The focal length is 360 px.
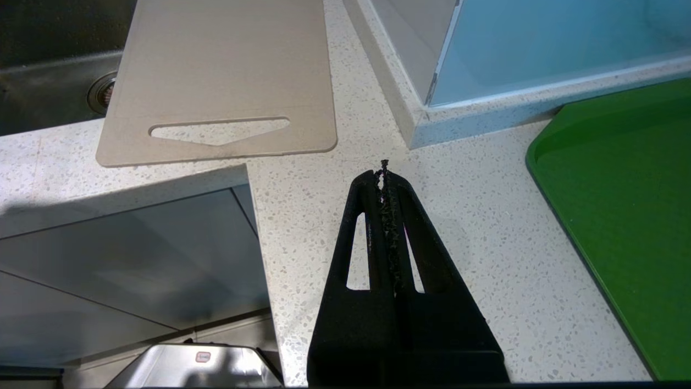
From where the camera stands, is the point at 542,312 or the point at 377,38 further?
the point at 377,38

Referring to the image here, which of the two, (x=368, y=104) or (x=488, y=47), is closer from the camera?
(x=488, y=47)

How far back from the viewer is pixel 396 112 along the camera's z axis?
377 millimetres

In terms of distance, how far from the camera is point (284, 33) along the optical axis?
43.5 cm

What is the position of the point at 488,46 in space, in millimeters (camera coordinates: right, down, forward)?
(117, -121, 287)

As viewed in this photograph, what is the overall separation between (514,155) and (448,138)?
2.86 inches

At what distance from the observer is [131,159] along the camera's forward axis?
344 millimetres

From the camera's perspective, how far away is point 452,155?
1.207ft

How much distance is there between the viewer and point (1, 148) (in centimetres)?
35.1

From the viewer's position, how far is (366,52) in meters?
0.425

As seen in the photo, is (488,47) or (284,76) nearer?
(488,47)

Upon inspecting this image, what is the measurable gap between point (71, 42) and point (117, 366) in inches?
32.79

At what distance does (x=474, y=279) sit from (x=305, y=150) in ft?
0.653

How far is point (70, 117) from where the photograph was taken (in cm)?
62.3

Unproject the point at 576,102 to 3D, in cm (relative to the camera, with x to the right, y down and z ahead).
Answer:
(24.4, -9.7, 36.7)

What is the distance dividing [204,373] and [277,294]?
654 millimetres

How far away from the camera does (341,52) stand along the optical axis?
1.410 feet
